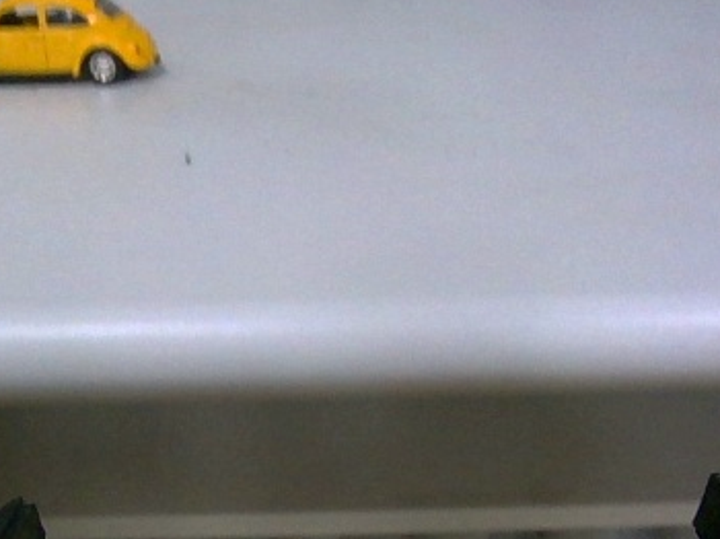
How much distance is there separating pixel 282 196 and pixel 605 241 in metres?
0.12

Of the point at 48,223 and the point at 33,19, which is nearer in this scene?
the point at 48,223

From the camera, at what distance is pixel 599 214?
311 mm

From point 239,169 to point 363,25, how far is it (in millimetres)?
238

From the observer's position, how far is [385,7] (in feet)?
1.92

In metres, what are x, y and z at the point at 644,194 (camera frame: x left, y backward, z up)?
(-0.108, -0.328, 0.028)

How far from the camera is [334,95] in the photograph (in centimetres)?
42.4

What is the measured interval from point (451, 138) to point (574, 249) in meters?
0.11

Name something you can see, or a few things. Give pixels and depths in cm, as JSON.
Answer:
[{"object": "beetle", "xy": [44, 36], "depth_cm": 41.7}]

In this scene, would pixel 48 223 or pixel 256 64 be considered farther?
pixel 256 64

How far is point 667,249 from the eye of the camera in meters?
0.29

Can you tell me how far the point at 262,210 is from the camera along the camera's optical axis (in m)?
0.31

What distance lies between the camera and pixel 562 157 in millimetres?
359

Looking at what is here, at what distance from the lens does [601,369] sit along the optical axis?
24.1cm

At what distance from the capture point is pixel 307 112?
40.2 centimetres

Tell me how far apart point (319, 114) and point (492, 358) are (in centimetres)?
19.9

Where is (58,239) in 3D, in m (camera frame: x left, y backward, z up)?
(0.106, -0.279, 0.011)
